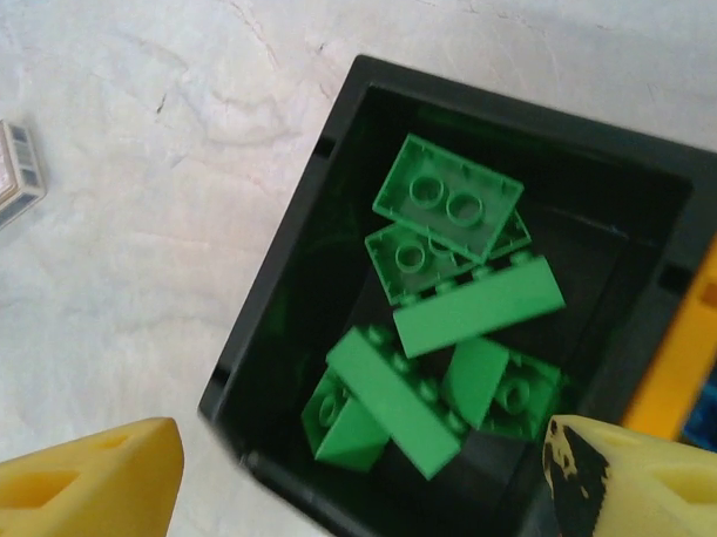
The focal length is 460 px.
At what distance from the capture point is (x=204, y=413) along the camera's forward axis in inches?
6.59

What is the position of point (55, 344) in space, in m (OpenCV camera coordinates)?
(-0.205, 0.051, 0.307)

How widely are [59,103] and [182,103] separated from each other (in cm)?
11.6

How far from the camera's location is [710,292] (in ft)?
0.38

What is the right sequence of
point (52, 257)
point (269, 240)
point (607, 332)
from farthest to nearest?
1. point (52, 257)
2. point (269, 240)
3. point (607, 332)

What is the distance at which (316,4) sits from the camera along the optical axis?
0.857 feet

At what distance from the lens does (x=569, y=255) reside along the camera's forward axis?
0.650ft

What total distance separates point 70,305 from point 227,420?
0.20 m

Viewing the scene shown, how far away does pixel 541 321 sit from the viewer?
0.20 metres

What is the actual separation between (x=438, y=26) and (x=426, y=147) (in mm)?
100

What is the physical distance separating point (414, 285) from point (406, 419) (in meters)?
0.06

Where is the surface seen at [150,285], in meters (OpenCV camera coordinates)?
(-0.129, 0.011, 0.284)

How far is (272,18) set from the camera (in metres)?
0.27

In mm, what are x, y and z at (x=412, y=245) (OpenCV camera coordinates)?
(23, -10, 198)

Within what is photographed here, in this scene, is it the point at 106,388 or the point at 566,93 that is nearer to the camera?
the point at 566,93

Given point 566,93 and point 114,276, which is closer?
point 566,93

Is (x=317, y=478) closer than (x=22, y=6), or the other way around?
(x=317, y=478)

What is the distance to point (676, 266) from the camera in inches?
4.74

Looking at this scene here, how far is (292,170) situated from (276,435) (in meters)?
0.14

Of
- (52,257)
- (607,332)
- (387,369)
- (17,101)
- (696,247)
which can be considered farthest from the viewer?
(17,101)

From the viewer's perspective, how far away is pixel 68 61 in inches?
13.06

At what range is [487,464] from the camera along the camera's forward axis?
0.659ft

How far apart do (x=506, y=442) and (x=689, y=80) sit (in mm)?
171
